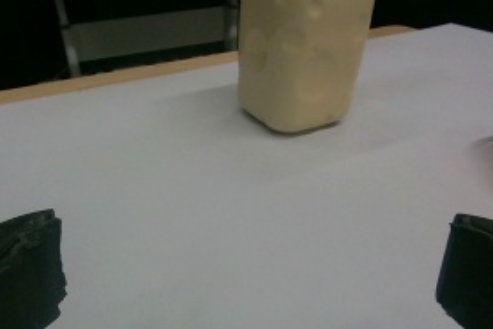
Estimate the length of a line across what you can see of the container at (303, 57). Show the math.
Real size ≈ 9.8 cm
Edge pixels: (239, 67), (359, 67)
Apparent size = 359 - 239 = 120 px
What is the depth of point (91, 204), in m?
0.255
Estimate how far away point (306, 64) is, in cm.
28.4
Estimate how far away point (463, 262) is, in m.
0.082
